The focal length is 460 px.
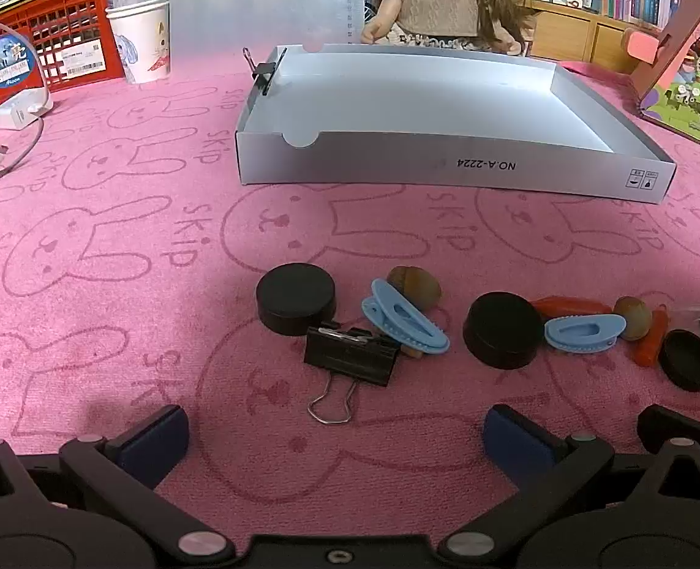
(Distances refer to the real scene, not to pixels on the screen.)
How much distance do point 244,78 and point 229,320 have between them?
1.129 ft

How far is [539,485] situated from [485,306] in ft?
0.396

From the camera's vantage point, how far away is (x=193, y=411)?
0.159 metres

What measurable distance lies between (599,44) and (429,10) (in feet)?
0.929

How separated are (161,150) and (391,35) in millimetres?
315

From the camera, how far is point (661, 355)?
7.03 inches

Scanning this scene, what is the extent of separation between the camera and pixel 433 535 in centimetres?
12.9

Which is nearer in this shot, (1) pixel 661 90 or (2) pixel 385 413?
(2) pixel 385 413

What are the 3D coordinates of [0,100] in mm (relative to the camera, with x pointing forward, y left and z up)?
(477, 501, 274)

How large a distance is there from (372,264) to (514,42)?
38.3 cm

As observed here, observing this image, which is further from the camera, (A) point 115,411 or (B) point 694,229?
(B) point 694,229

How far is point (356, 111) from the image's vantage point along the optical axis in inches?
13.96

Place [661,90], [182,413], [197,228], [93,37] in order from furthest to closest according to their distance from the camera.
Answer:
1. [93,37]
2. [661,90]
3. [197,228]
4. [182,413]

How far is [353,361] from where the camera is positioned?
6.61 inches

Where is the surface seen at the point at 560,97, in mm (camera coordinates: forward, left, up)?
(421, -224, 201)

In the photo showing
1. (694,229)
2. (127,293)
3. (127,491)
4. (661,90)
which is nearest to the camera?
(127,491)

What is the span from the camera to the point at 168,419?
13.1 centimetres

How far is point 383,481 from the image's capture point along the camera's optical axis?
14.3cm

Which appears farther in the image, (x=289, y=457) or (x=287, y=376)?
(x=287, y=376)

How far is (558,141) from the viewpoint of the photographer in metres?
0.342

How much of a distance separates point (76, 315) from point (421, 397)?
0.534ft

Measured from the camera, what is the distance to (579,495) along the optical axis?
0.230 feet

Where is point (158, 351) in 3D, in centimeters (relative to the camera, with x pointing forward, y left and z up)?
(17.9, 8.0, -2.8)
